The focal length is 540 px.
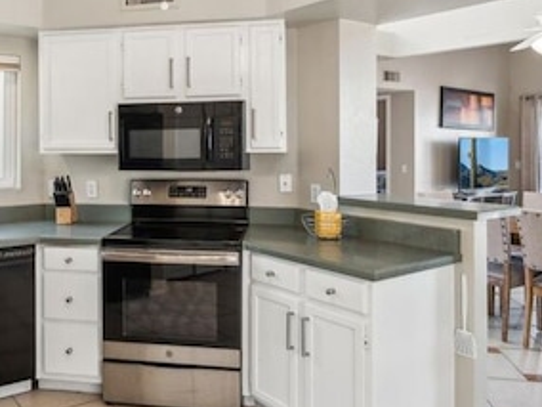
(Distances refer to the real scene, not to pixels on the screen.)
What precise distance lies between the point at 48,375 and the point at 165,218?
1148mm

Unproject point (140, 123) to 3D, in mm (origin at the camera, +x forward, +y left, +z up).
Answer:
(3161, 806, 493)

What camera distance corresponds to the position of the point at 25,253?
2.89 meters

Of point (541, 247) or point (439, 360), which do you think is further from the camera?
point (541, 247)

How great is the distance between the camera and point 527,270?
427 centimetres

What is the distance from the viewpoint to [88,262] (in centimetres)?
294

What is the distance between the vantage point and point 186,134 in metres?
3.16

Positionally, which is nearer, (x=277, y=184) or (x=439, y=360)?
(x=439, y=360)

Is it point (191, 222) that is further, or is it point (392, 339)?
point (191, 222)

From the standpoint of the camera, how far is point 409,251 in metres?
2.86

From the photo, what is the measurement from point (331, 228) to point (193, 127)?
97cm

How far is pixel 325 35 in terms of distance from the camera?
3342mm

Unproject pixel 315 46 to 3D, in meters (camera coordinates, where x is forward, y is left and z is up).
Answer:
(3.40, -0.27, 1.00)

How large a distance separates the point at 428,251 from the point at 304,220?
0.74m

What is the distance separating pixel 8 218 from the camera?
3.40 metres

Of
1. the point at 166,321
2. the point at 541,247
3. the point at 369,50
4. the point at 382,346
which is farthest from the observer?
the point at 541,247

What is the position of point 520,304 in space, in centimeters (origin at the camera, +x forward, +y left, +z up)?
(549, -219, -87)

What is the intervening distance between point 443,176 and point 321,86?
19.1ft

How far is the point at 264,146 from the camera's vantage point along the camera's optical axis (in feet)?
10.5

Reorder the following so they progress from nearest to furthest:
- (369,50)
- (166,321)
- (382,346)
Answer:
(382,346)
(166,321)
(369,50)

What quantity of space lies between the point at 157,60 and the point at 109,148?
621 mm

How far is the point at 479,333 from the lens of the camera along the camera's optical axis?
283 cm

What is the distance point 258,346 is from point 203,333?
0.96ft
